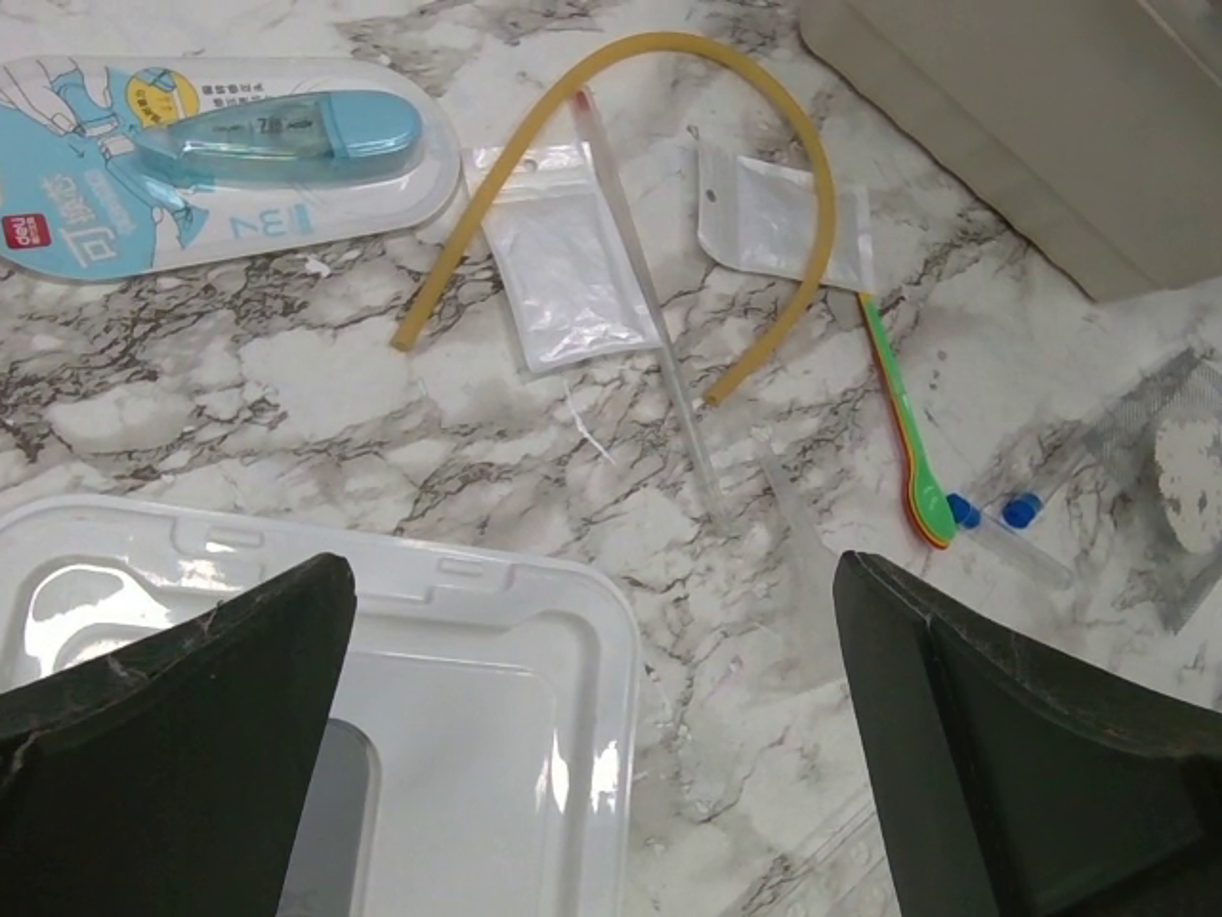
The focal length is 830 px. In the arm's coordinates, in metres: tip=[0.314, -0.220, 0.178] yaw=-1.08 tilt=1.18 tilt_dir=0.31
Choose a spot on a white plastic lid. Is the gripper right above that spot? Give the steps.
White plastic lid: at (451, 652)
Going straight down, the gripper lands at: (442, 632)
Offset right in the picture: about 0.003 m
Offset up in the picture: about -0.006 m
Picture right, in the arm's axes = (cos(yaw), sin(yaw)) = (cos(-1.08), sin(-1.08)) = (0.471, -0.882)
Picture up, in the arm's axes = (-sin(yaw), cos(yaw)) = (0.882, 0.471)
Move = offset right * picture right + offset up * picture up = 0.003 * (0.471, -0.882) + (-0.006) * (0.882, 0.471) = (-0.004, -0.005) m
Target = tip + move = (0.314, -0.220) + (-0.004, -0.005) = (0.310, -0.225) m
Distance to move = sqrt((-0.004)^2 + (-0.005)^2) = 0.006 m
Lined up (within 0.02 m)? 0.006 < 0.02, so yes
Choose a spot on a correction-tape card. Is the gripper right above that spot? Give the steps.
Correction-tape card: at (186, 155)
Going straight down, the gripper lands at: (442, 632)
Offset right in the picture: about -0.096 m
Offset up in the picture: about 0.155 m
Picture right, in the arm's axes = (cos(yaw), sin(yaw)) = (cos(-1.08), sin(-1.08)) = (0.471, -0.882)
Picture up, in the arm's axes = (-sin(yaw), cos(yaw)) = (0.882, 0.471)
Move = offset right * picture right + offset up * picture up = -0.096 * (0.471, -0.882) + 0.155 * (0.882, 0.471) = (0.091, 0.158) m
Target = tip + move = (0.314, -0.220) + (0.091, 0.158) = (0.405, -0.062) m
Distance to move = sqrt(0.091^2 + 0.158^2) = 0.182 m
Lined up (within 0.02 m)? 0.182 >= 0.02, so no
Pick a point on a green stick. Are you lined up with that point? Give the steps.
Green stick: at (928, 501)
Going straight down, the gripper lands at: (442, 632)
Offset right in the picture: about 0.223 m
Offset up in the picture: about 0.066 m
Picture right, in the arm's axes = (cos(yaw), sin(yaw)) = (cos(-1.08), sin(-1.08)) = (0.471, -0.882)
Picture up, in the arm's axes = (-sin(yaw), cos(yaw)) = (0.882, 0.471)
Move = offset right * picture right + offset up * picture up = 0.223 * (0.471, -0.882) + 0.066 * (0.882, 0.471) = (0.163, -0.166) m
Target = tip + move = (0.314, -0.220) + (0.163, -0.166) = (0.477, -0.386) m
Distance to move = sqrt(0.163^2 + (-0.166)^2) = 0.233 m
Lined up (within 0.02 m)? 0.233 >= 0.02, so no
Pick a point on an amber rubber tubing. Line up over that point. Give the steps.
Amber rubber tubing: at (816, 170)
Going straight down, the gripper lands at: (442, 632)
Offset right in the picture: about 0.163 m
Offset up in the picture: about 0.221 m
Picture right, in the arm's axes = (cos(yaw), sin(yaw)) = (cos(-1.08), sin(-1.08)) = (0.471, -0.882)
Picture up, in the arm's axes = (-sin(yaw), cos(yaw)) = (0.882, 0.471)
Move = offset right * picture right + offset up * picture up = 0.163 * (0.471, -0.882) + 0.221 * (0.882, 0.471) = (0.272, -0.040) m
Target = tip + move = (0.314, -0.220) + (0.272, -0.040) = (0.586, -0.260) m
Distance to move = sqrt(0.272^2 + (-0.040)^2) = 0.275 m
Lined up already (within 0.02 m)? 0.275 >= 0.02, so no
